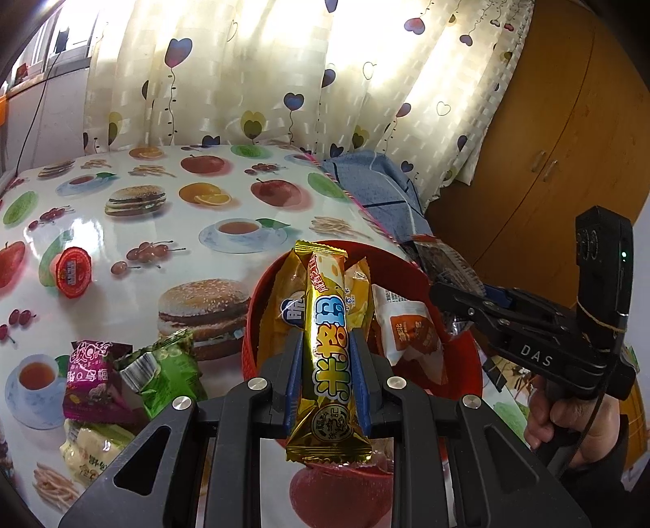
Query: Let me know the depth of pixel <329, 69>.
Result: 496 mm
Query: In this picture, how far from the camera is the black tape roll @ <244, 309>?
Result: not in this picture
